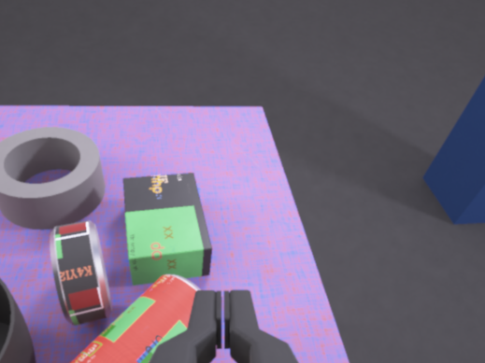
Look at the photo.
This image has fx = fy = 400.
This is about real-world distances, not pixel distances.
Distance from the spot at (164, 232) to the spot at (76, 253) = 9.1 cm
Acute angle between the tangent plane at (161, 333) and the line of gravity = 70°
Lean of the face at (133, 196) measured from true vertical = 90°
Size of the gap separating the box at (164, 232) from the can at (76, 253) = 2.2 cm
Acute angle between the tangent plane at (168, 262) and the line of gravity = 0°
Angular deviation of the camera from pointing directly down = 48°
